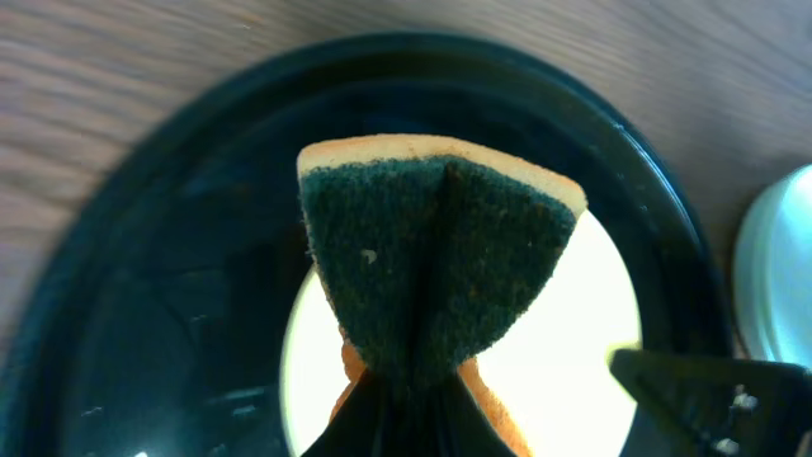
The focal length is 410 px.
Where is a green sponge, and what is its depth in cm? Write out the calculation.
Pixel: (440, 220)
Edges: (319, 271), (566, 243)
Size in the image = √((566 − 319)² + (271 − 243)²) = 249 px
Actual size ≈ 4.5 cm
Depth = focal length × actual size / size in the image = 410 × 4.5 / 249 = 7.4 cm
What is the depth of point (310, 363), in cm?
18.8
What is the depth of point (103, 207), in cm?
15.1
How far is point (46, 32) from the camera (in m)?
0.167
